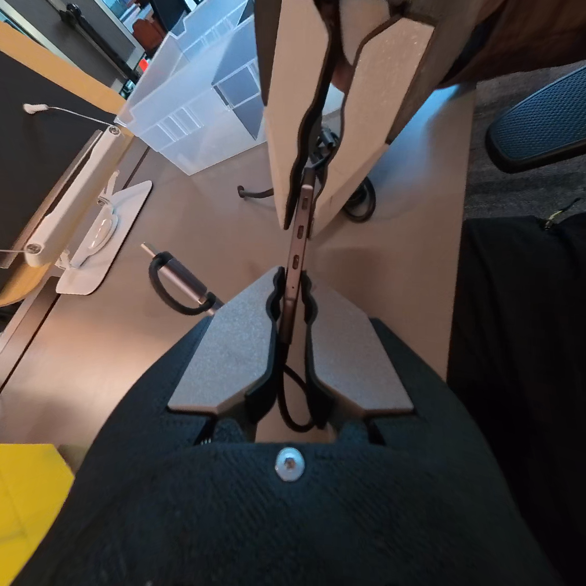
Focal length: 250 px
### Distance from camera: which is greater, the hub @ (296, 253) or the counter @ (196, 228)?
counter

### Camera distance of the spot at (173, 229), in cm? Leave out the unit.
33.5

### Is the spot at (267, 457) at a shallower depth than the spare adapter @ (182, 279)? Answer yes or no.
Yes

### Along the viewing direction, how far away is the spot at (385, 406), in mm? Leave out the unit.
64

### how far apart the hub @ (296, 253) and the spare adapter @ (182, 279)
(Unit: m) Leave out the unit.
0.059

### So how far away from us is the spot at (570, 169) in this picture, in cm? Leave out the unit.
81.6

